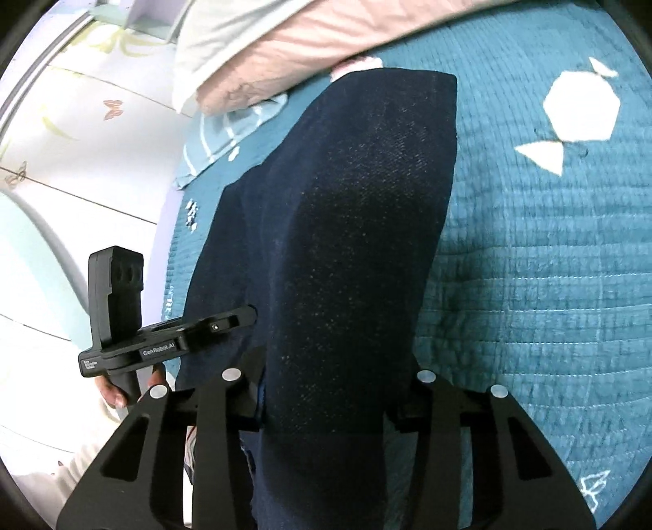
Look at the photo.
Which sits further from the lens, pixel (238,414) or pixel (456,347)?
(A) pixel (456,347)
(B) pixel (238,414)
-> A
Pixel (179,209) nearer to the lens than pixel (486,88)?
(A) No
(B) Yes
-> A
how about pixel (530,311), is it farther than 4.7 cm from the camera
(A) No
(B) Yes
-> B
